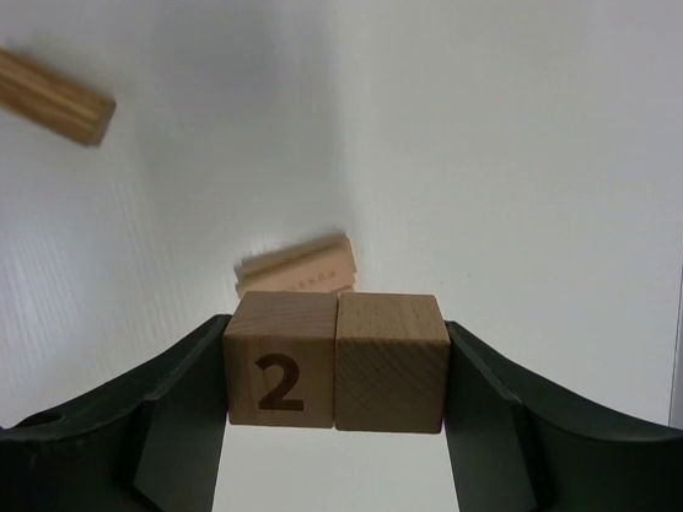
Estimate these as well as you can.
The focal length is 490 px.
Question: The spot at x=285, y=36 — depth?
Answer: 30.6 centimetres

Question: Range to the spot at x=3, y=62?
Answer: 25.4 centimetres

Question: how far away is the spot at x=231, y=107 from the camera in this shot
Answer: 30.8 centimetres

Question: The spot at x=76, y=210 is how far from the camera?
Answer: 30.2 centimetres

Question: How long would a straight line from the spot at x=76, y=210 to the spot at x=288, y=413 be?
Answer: 23.8 centimetres

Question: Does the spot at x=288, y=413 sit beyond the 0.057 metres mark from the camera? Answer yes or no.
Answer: Yes

